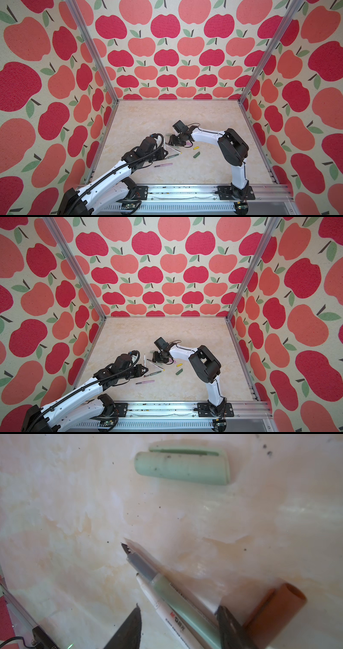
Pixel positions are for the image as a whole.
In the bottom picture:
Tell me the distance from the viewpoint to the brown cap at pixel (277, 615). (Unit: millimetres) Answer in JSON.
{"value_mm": 75}
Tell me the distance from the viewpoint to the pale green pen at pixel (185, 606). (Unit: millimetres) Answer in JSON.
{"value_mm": 104}
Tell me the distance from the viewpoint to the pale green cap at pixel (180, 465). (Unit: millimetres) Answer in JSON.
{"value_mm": 74}
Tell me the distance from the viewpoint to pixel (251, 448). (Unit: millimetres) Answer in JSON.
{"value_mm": 65}
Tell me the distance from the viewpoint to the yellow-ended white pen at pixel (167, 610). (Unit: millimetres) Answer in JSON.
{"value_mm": 116}
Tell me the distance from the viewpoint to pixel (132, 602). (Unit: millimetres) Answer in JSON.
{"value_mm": 148}
